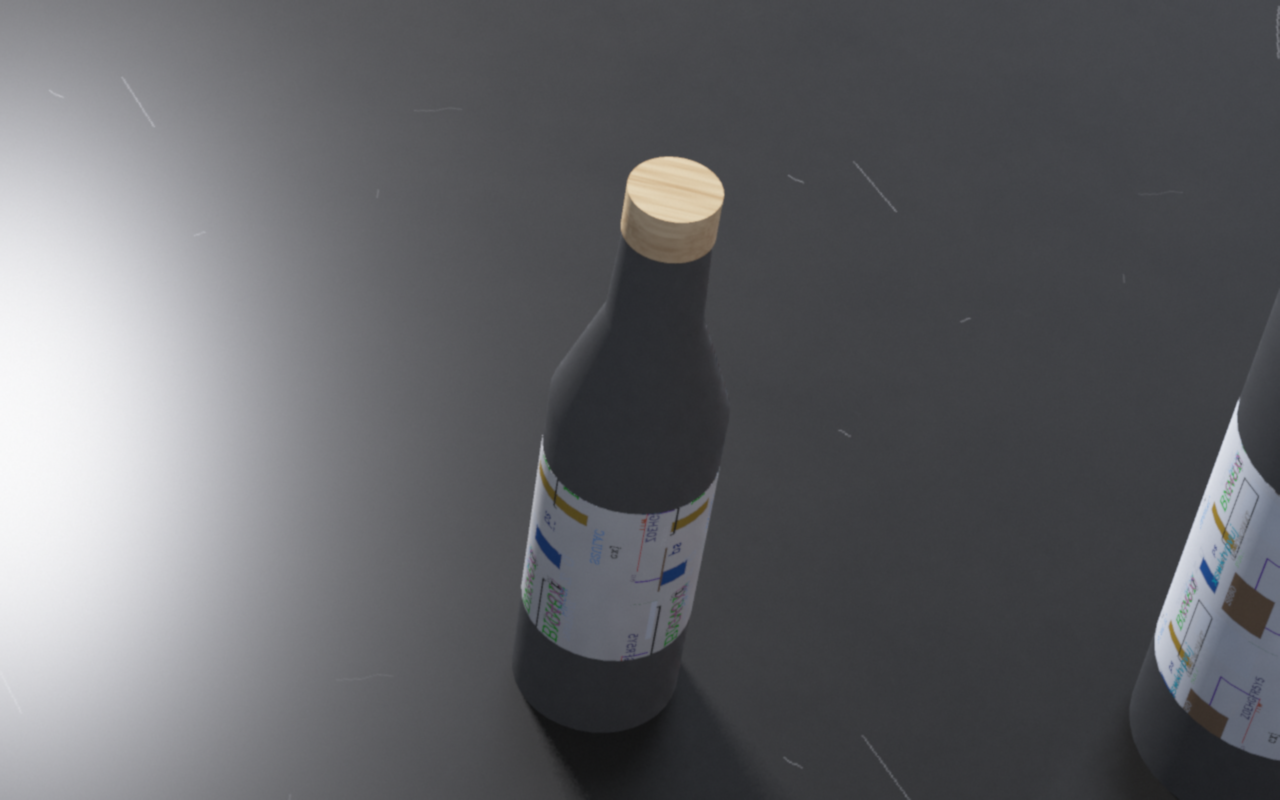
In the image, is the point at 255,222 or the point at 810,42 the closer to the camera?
the point at 255,222

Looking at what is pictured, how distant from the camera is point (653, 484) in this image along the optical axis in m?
1.02

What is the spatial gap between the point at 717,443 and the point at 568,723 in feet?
0.46

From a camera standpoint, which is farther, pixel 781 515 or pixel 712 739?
pixel 781 515

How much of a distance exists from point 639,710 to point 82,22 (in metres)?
0.43

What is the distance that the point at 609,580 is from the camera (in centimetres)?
105.0

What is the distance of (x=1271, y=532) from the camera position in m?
1.02

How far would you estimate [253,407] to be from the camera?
1.20 metres

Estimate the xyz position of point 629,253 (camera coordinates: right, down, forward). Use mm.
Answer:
(-3, -45, 973)

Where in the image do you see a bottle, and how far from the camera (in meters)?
(627, 470), 1.012 meters

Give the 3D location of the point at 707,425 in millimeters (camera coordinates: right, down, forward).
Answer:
(22, 8, 1016)

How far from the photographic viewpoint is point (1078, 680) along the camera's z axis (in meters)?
1.15

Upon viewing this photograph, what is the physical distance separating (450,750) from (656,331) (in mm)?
193

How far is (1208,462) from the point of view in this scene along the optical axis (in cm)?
123.9

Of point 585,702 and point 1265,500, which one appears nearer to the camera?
point 1265,500

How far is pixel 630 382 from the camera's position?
3.275 feet

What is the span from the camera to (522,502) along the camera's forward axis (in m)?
1.18

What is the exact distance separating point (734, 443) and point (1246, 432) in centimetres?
25.2
